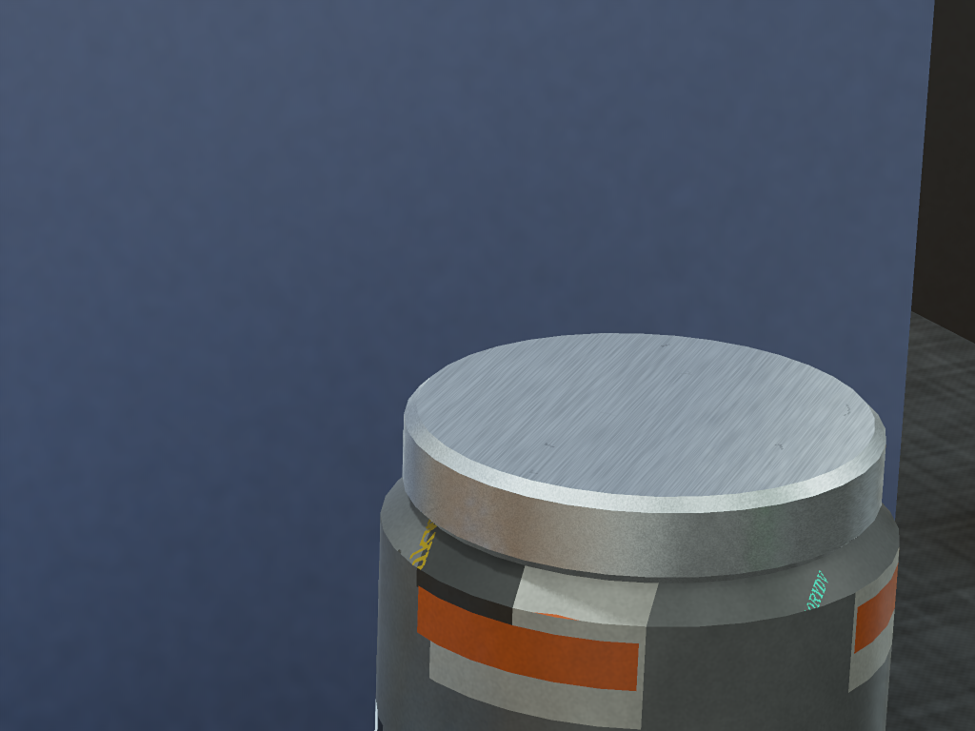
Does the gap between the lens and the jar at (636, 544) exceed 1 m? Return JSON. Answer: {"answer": false}
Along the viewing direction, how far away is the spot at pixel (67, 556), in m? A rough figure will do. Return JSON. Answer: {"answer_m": 0.77}
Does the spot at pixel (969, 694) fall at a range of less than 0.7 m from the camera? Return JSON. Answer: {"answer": false}
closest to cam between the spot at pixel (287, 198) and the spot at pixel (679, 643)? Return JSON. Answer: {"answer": "spot at pixel (679, 643)"}
